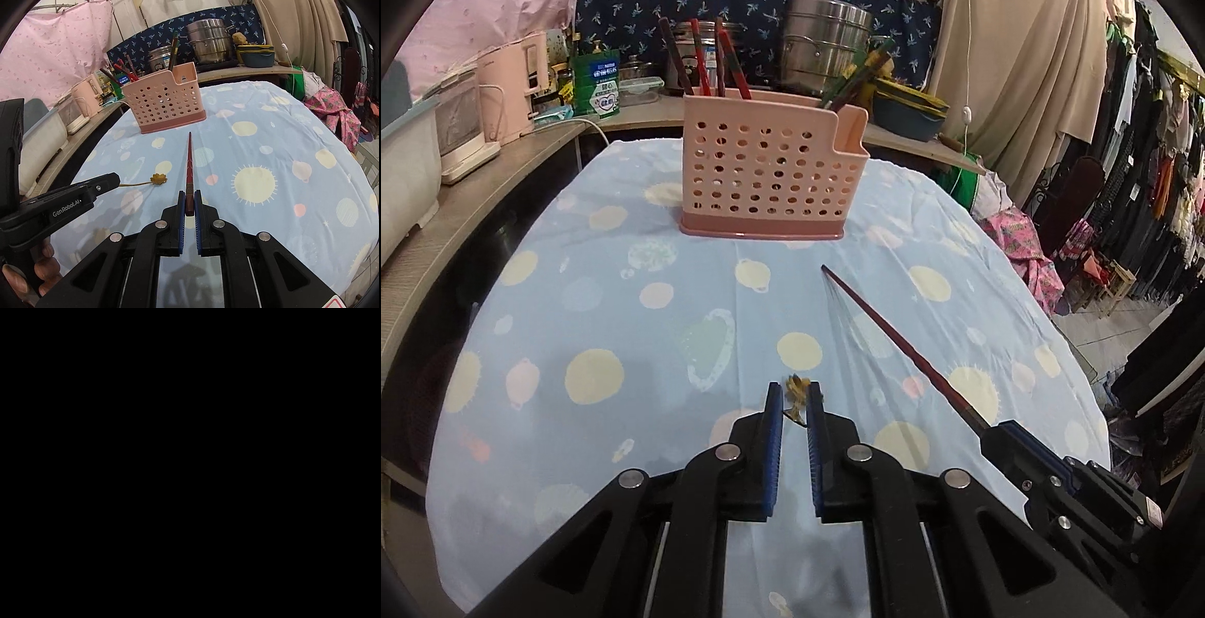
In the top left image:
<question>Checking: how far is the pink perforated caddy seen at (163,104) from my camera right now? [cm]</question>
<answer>32.9</answer>
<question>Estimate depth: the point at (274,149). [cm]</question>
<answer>22.0</answer>
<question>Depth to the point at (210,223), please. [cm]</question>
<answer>7.7</answer>
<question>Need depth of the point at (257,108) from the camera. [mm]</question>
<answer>335</answer>
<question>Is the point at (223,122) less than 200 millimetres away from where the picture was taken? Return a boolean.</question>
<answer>false</answer>
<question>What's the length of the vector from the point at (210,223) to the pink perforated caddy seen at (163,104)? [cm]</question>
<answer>31.1</answer>
